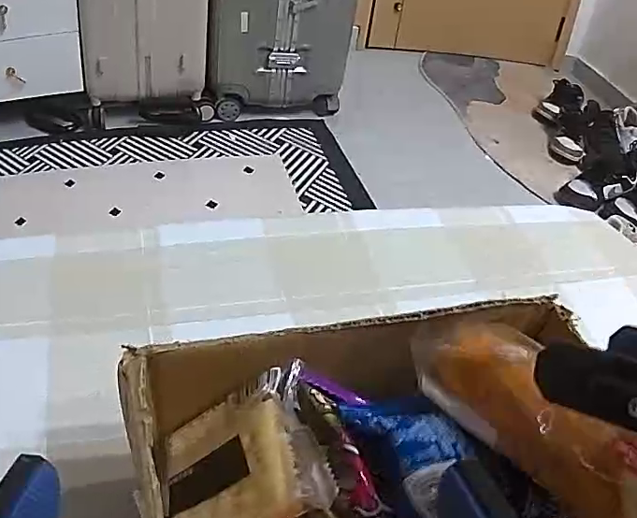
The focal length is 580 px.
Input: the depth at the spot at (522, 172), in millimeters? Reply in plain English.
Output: The spot at (522, 172) appears at a camera distance of 1914 millimeters.
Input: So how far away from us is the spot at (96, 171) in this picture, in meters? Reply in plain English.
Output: In this image, the depth of the spot at (96, 171) is roughly 1.534 meters.
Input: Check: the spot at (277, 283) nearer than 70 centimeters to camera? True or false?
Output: true
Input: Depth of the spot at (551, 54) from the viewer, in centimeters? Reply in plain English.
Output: Relative to the camera, the spot at (551, 54) sits at a depth of 283.8 centimeters.
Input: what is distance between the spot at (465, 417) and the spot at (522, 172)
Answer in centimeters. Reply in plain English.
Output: distance from the spot at (465, 417) to the spot at (522, 172) is roughly 181.0 centimeters
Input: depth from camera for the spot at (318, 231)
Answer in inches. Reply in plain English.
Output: Measured from the camera, the spot at (318, 231) is 21.1 inches away.
